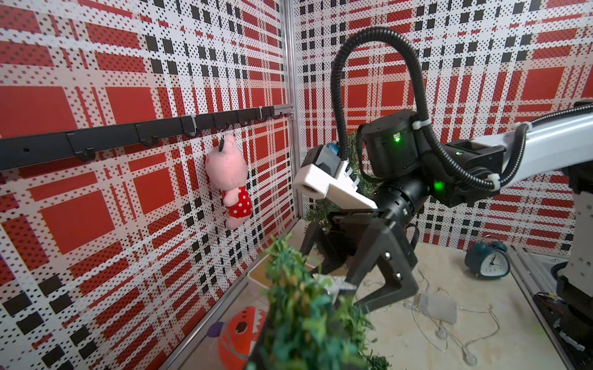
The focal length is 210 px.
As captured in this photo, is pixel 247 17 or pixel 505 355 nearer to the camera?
pixel 505 355

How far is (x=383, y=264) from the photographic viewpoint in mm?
181

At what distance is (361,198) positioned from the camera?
0.22 metres

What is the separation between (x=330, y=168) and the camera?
0.21 metres

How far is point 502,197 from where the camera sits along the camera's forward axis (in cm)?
66.5

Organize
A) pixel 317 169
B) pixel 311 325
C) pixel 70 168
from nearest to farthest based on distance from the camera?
1. pixel 311 325
2. pixel 317 169
3. pixel 70 168

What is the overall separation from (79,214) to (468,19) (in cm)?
94.3

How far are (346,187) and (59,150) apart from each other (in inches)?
13.66

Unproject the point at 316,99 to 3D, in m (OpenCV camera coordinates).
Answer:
(0.064, -0.303, 0.804)

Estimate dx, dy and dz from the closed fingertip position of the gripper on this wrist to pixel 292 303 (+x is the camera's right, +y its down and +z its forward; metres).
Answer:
(-0.003, -0.010, -0.020)

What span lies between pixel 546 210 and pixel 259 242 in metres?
0.92

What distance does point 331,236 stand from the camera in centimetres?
27.1

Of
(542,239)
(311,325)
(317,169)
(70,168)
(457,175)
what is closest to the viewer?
(311,325)

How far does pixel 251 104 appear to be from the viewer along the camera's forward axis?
633 millimetres

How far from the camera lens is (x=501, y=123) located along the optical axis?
23.82 inches

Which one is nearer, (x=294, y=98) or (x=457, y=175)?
(x=457, y=175)

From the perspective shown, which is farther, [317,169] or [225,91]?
[225,91]

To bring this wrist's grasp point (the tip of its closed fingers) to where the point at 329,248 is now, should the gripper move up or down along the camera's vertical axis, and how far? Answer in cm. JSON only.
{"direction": "down", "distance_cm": 2.9}

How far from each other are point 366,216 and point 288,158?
27.56 inches

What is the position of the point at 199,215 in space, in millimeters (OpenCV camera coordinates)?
(-251, 76, 520)

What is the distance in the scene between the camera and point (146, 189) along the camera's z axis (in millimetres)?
396

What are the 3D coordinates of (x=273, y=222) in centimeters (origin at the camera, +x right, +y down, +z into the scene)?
(-10.6, 15.0, 84.8)

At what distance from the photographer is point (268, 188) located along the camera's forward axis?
79.1 centimetres

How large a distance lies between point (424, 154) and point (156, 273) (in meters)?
0.53

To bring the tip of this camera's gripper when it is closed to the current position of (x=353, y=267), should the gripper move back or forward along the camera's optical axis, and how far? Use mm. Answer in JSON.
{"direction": "forward", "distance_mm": 84}

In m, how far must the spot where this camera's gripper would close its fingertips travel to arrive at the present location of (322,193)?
0.12

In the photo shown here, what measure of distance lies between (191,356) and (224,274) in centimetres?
20.8
